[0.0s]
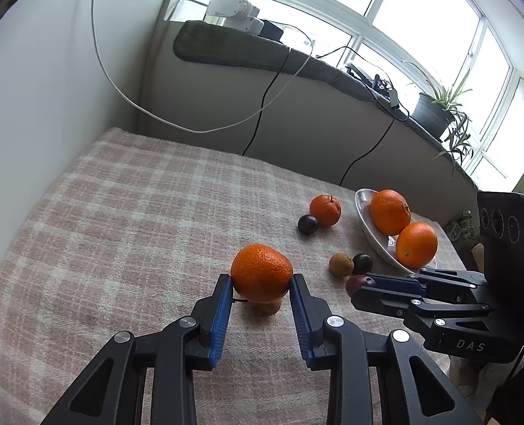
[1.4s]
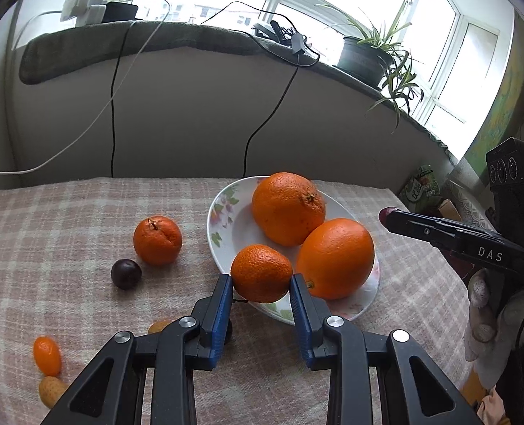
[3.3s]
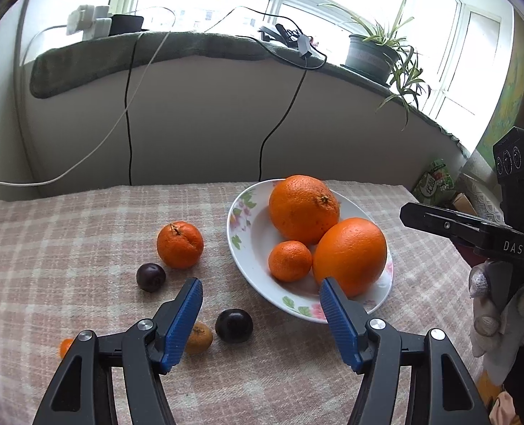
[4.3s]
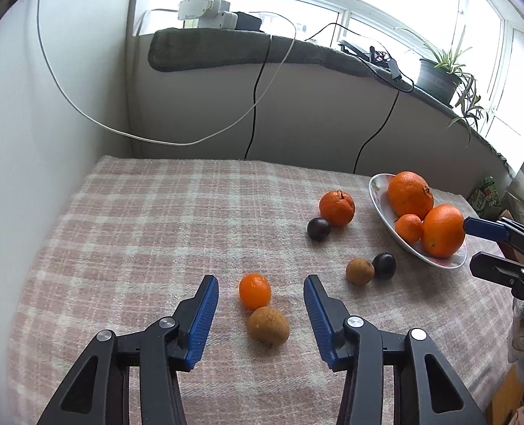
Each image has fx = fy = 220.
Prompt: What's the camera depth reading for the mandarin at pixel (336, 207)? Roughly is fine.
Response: around 23 cm

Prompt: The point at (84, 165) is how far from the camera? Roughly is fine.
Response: around 24 cm

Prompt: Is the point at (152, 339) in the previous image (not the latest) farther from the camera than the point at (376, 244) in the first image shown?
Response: no

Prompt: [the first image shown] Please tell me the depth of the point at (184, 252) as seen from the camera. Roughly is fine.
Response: around 18 cm

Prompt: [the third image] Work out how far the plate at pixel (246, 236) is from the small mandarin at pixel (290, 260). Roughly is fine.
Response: around 5 cm

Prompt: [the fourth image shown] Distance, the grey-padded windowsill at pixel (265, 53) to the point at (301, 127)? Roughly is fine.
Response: around 16 cm

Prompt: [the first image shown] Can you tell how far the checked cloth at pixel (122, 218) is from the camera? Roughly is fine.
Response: around 18 cm

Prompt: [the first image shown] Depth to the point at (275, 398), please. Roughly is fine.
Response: around 11 cm

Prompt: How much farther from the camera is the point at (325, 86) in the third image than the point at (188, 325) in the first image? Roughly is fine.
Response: 30 cm

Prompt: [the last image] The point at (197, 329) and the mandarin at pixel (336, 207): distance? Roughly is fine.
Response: around 19 cm

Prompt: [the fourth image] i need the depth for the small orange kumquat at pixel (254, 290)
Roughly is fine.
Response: around 15 cm

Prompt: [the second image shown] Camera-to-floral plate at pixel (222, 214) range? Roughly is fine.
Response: around 20 cm

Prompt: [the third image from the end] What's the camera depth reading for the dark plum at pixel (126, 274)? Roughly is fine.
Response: around 14 cm

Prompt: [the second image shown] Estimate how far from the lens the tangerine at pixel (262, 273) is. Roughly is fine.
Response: around 11 cm

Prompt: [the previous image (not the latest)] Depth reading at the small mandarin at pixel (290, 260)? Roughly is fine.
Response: around 17 cm

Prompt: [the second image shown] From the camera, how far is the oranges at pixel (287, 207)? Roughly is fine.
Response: around 19 cm

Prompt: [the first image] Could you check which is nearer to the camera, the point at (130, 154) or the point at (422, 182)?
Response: the point at (130, 154)

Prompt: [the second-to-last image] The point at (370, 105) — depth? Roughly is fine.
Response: around 43 cm

